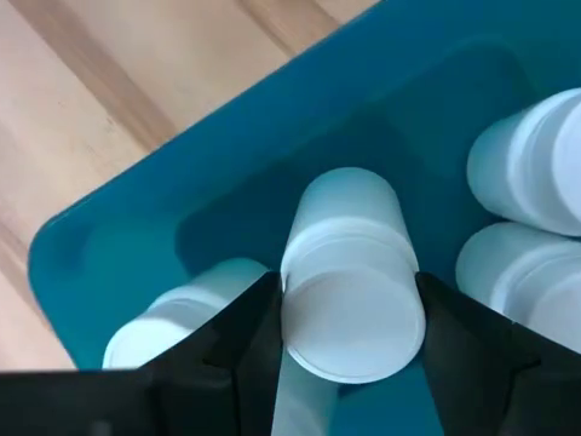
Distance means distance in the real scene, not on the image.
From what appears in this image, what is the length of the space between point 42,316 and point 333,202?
0.170 metres

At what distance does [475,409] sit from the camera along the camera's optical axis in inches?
2.75

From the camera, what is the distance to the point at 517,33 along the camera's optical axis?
14.2cm

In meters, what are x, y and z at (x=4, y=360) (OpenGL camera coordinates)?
(-0.149, -0.074, -0.210)

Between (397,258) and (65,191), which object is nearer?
(397,258)

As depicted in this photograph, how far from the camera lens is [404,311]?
87mm

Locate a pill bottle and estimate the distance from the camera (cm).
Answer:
(347, 285), 8.7 cm

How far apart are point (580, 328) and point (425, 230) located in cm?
7.8

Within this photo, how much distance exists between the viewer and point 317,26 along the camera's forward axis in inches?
6.26

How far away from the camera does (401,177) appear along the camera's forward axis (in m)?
0.156

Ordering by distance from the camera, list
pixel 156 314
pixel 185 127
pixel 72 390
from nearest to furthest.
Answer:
pixel 72 390
pixel 156 314
pixel 185 127

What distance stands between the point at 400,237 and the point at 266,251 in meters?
0.079

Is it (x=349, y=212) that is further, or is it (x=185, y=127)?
(x=185, y=127)

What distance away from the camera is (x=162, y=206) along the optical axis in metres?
0.177

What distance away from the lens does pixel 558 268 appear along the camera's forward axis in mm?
90

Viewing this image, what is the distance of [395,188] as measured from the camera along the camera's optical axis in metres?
0.157

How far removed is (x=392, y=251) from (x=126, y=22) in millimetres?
157

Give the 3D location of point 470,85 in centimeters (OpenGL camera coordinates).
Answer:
(6.9, 5.1, -14.7)
